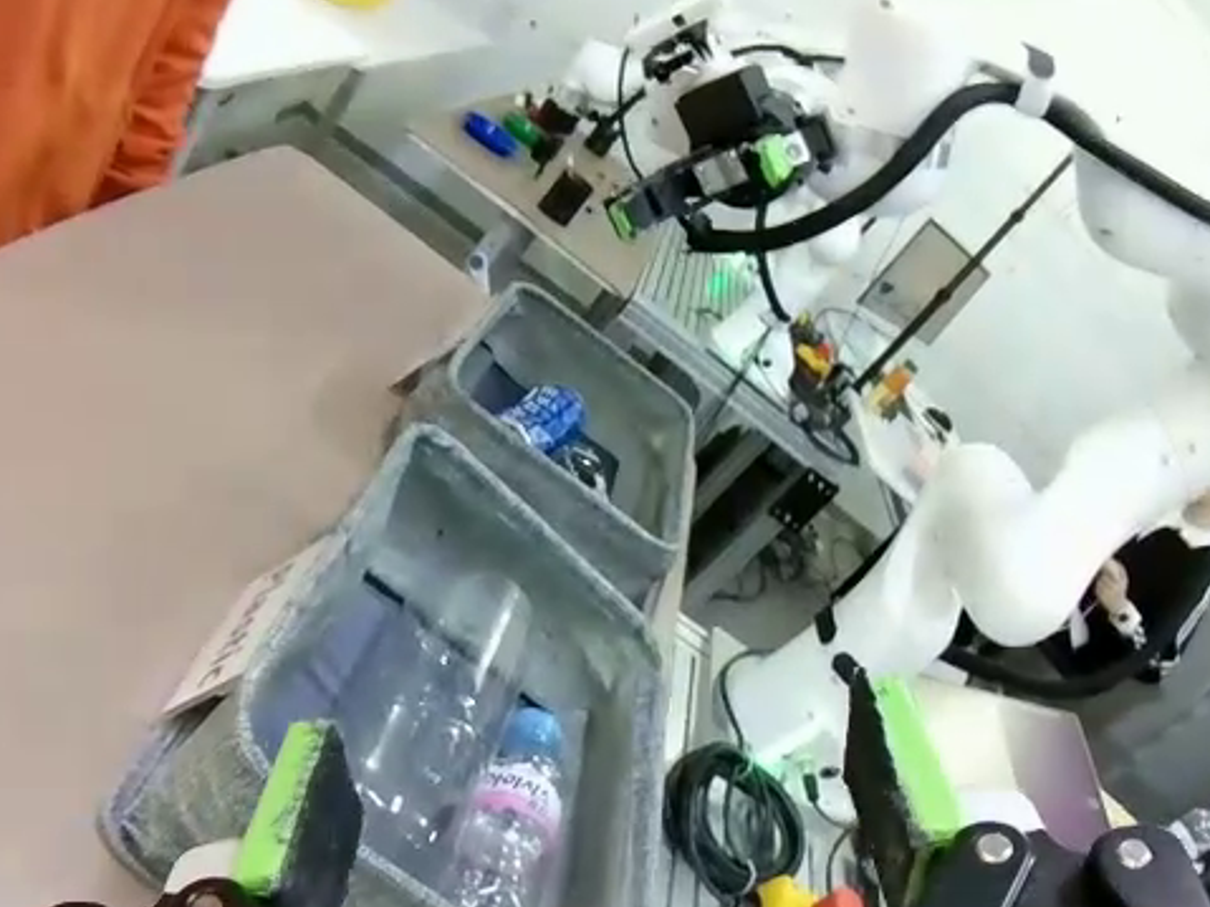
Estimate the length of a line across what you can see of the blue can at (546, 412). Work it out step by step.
Real size ≈ 5.9 cm
Edge pixels: (525, 391), (571, 438)
Size in pixels = sqrt((571 - 525)^2 + (438 - 391)^2) = 66 px
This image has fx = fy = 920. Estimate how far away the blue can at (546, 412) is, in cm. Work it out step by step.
Distance from the camera = focal length * real size / size in pixels = 920 * 5.9 / 66 = 82.2 cm
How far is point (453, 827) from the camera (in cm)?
44.6
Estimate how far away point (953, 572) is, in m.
0.793
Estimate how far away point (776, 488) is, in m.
2.072
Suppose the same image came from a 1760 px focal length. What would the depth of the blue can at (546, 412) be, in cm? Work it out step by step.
Distance from the camera = focal length * real size / size in pixels = 1760 * 5.9 / 66 = 157.3 cm
